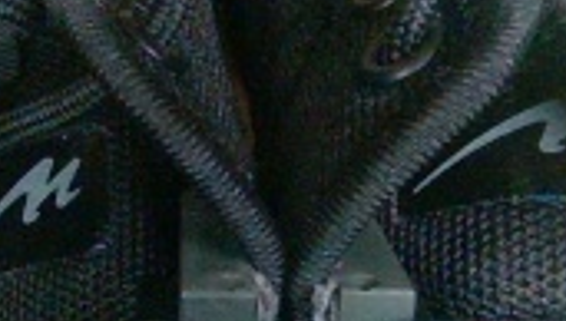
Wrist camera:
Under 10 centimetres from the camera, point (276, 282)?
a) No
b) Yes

b

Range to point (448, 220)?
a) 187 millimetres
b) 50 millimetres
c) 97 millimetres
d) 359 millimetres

c

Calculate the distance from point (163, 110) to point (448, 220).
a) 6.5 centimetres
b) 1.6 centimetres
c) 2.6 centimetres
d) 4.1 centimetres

d

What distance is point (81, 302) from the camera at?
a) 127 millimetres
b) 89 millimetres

b

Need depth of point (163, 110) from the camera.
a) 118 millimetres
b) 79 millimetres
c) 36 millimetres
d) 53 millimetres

b

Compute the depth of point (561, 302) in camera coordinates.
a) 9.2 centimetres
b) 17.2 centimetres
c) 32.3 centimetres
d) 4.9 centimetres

a

